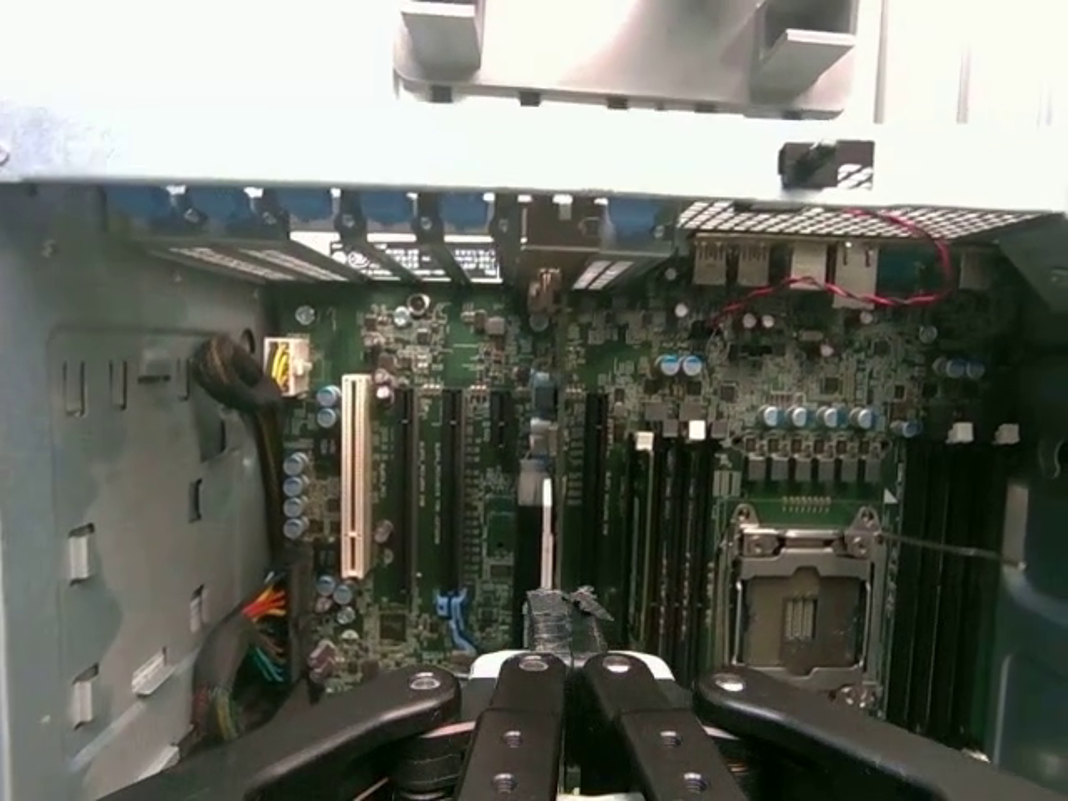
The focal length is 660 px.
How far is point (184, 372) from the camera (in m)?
0.217
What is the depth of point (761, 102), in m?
0.294
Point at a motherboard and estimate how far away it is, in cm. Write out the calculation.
Position in the image: (688, 459)
Endpoints: (285, 460), (906, 481)
Size in the image = sqrt((906 - 285)**2 + (481 - 460)**2) = 621 px
True size ~ 27.2 cm
Depth = focal length * true size / size in the image = 660 * 27.2 / 621 = 28.9 cm
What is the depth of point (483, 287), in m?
0.281
